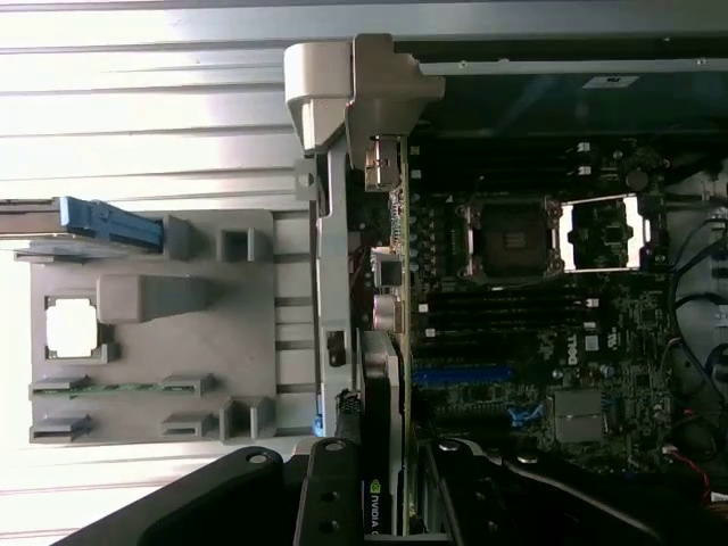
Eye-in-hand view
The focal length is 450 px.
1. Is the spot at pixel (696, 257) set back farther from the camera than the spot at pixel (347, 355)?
yes
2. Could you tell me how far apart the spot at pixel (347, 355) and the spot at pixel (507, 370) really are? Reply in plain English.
Estimated: 20.6 cm.
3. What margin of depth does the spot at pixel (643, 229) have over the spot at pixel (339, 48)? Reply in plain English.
Roughly 10.6 cm.
